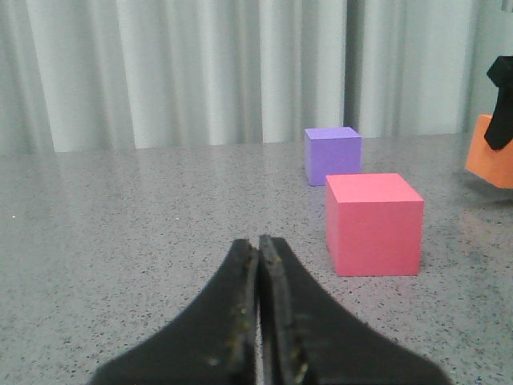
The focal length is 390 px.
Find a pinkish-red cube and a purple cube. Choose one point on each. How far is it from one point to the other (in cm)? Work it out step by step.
Pinkish-red cube: pixel (374, 210), depth ≈ 27.9 cm
Purple cube: pixel (332, 148), depth ≈ 46.9 cm
Difference in the image plane ≈ 5.7 cm
Depth difference = 46.9 - 27.9 = 19.0 cm
Total distance = √(difference in the image plane² + depth difference²) = √(5.7² + 19.0²) = 19.8 cm
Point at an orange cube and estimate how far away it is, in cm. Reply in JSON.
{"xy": [492, 164], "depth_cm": 40.9}
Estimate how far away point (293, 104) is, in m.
0.708
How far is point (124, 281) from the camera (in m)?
0.304
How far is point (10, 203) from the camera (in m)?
0.478
